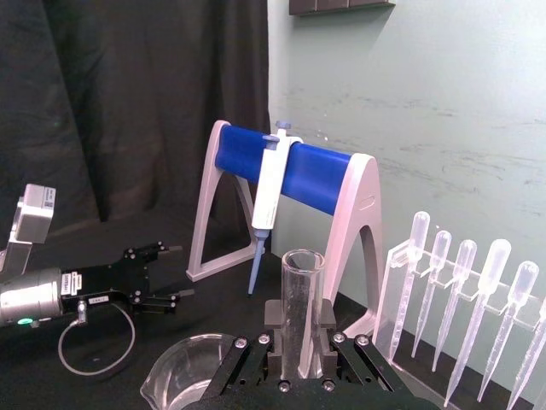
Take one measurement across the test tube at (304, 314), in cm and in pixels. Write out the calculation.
Actual size ≈ 1.6 cm
Opposite edges: (281, 314), (320, 314)
Apparent size = 320 - 281 = 39 px
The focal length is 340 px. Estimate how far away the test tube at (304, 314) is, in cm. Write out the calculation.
Depth = focal length * actual size / apparent size = 340 * 1.6 / 39 = 13.9 cm
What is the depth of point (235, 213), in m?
1.045
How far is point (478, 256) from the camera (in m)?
0.679
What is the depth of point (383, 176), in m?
0.785
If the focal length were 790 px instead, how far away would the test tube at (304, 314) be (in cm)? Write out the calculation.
Depth = focal length * actual size / apparent size = 790 * 1.6 / 39 = 32.4 cm
